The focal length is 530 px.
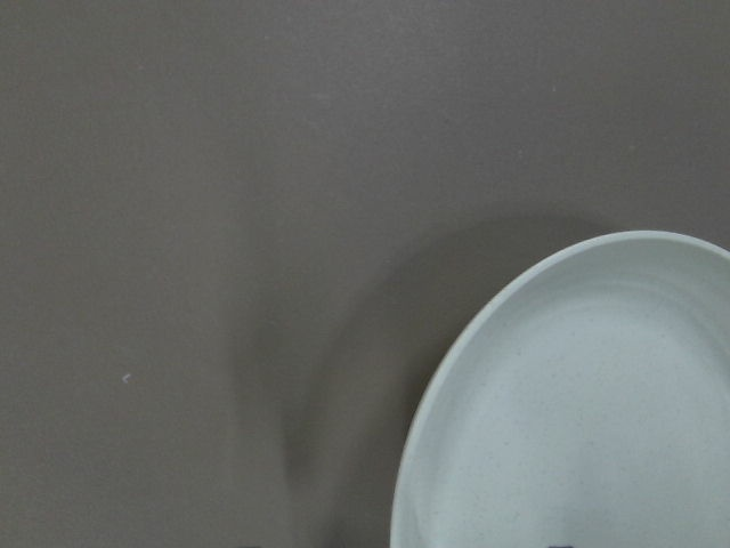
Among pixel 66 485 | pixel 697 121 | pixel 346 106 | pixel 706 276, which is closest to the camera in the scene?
pixel 66 485

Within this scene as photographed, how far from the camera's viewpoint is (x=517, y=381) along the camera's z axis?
0.197 meters

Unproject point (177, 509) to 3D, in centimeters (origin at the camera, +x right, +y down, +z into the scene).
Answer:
(-5.9, 7.3, 16.6)

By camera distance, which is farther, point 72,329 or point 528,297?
point 528,297

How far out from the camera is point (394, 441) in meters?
0.188

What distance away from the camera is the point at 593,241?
186 mm

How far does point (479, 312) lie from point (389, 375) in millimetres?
42

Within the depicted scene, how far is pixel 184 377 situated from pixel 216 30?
11.1cm

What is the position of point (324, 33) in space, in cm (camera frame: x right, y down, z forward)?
(-1.4, -8.3, 18.0)

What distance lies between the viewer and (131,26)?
162 millimetres

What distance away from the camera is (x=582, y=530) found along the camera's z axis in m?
0.206

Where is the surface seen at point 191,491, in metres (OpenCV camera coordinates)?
(-0.055, 0.067, 0.167)

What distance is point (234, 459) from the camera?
0.560 ft

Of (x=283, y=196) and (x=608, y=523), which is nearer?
(x=283, y=196)

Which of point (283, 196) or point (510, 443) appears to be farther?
point (510, 443)

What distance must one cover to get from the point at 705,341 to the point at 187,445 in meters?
0.207

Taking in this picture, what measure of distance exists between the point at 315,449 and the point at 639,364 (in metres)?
0.135

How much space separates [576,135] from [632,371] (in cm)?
9.8

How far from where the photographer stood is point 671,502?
0.219m

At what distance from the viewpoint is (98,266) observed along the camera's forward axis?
0.159 metres

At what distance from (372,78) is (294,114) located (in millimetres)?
31

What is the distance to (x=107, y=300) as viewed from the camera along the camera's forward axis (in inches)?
6.29

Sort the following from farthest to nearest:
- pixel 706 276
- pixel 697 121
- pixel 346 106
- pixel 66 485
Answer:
1. pixel 697 121
2. pixel 706 276
3. pixel 346 106
4. pixel 66 485
